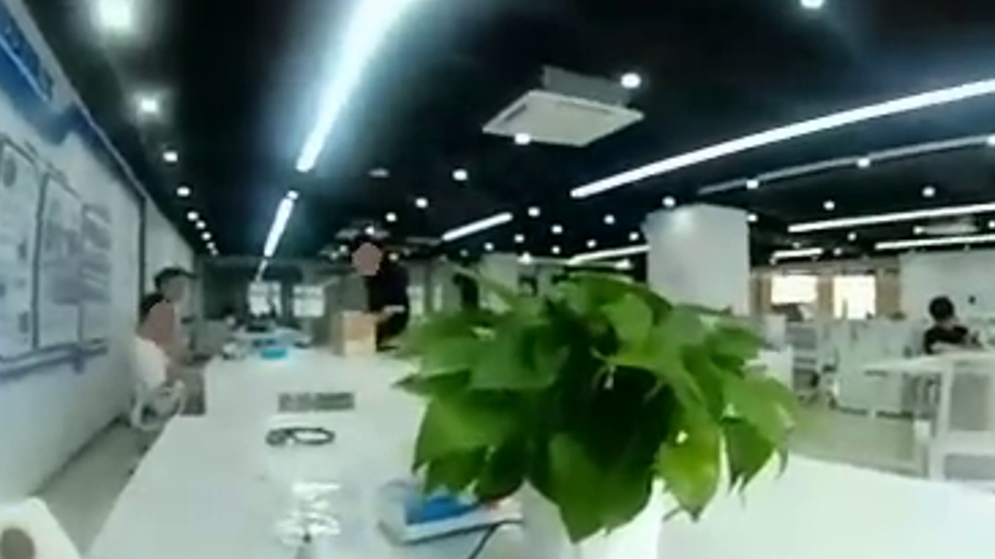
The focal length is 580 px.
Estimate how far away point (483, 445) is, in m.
0.402
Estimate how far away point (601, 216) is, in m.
5.340
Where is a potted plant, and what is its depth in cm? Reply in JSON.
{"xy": [601, 402], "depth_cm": 44.4}
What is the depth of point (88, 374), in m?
3.279
